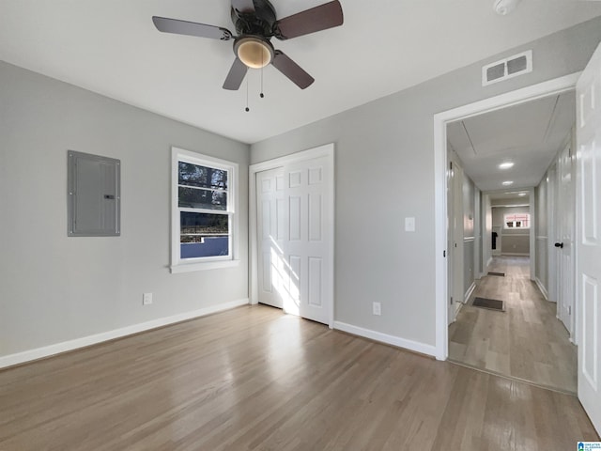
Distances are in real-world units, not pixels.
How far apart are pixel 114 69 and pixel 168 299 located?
244 cm

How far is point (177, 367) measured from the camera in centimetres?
217

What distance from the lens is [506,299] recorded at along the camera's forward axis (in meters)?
4.26

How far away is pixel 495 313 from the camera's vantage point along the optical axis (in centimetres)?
354

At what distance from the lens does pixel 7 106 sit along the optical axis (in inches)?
85.0

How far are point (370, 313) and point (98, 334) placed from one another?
9.22ft

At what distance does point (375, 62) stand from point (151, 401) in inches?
120

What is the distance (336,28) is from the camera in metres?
1.76

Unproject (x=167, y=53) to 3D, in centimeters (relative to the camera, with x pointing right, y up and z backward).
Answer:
(-104, 136, -201)

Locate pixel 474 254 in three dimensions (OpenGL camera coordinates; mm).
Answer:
(3702, -609, -5426)

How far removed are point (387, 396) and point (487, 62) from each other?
2.67 m

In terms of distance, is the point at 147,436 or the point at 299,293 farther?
the point at 299,293

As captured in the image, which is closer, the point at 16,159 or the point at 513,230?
the point at 16,159

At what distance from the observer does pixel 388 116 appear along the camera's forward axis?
2.62 meters

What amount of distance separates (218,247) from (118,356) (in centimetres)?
174

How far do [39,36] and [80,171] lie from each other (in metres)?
1.10

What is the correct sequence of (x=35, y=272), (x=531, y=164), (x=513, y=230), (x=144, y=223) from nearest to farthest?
(x=35, y=272), (x=144, y=223), (x=531, y=164), (x=513, y=230)

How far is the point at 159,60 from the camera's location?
82.7 inches

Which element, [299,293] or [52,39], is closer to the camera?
[52,39]

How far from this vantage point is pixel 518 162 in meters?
4.27

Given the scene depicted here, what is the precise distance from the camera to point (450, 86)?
224 centimetres

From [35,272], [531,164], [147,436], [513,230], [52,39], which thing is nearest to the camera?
[147,436]

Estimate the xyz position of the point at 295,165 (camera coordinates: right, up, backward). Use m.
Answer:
(-0.07, 0.81, -3.48)
